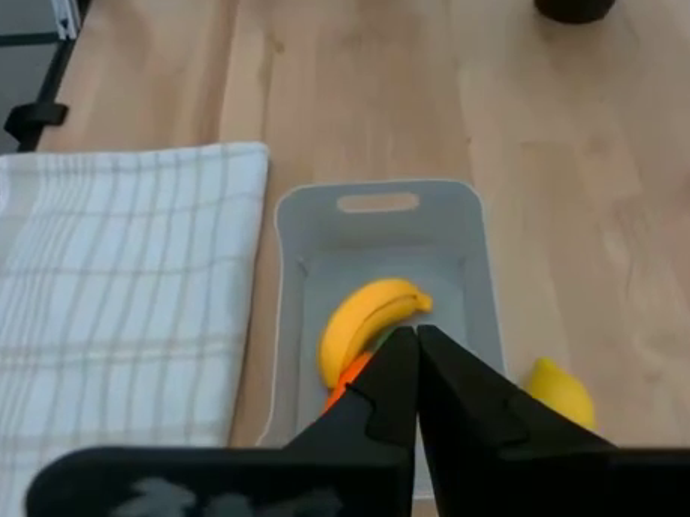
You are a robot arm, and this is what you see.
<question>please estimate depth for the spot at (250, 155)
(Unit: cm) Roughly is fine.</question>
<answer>The camera is 43 cm from the spot at (250, 155).</answer>
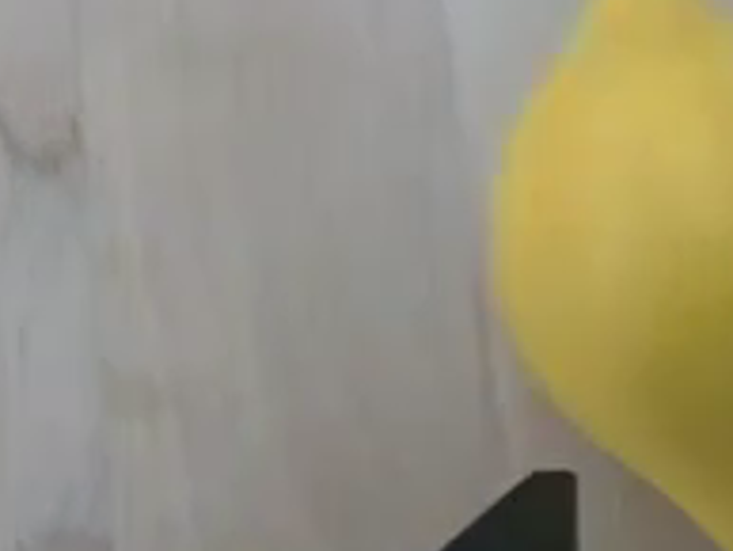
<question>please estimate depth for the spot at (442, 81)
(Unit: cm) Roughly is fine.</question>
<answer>The camera is 16 cm from the spot at (442, 81).</answer>
